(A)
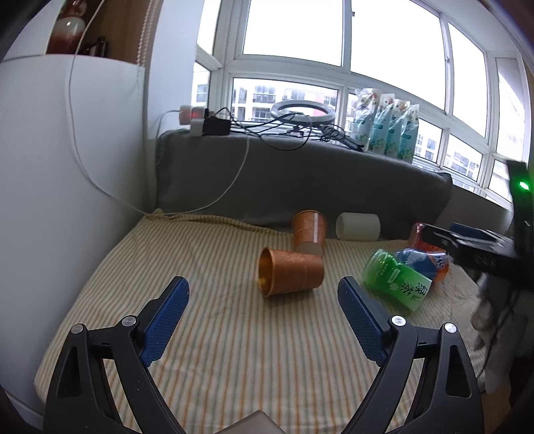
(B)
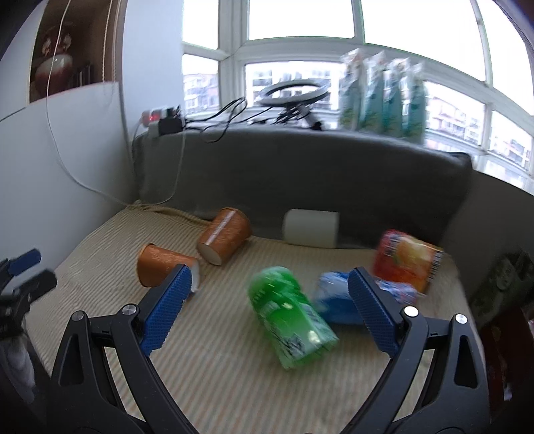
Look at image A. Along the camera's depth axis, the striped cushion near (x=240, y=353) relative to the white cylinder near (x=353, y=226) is closer.
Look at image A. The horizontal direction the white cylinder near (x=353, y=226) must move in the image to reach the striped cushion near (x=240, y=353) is left.
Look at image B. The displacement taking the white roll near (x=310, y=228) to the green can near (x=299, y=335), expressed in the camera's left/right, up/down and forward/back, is 47 mm left, 89 mm down and 197 mm back.
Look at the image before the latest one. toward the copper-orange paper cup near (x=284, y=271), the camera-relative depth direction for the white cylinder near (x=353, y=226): closer
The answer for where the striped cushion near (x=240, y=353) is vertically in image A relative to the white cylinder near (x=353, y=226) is down.
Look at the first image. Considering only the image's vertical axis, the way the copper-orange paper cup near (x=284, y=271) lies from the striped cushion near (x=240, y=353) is up.
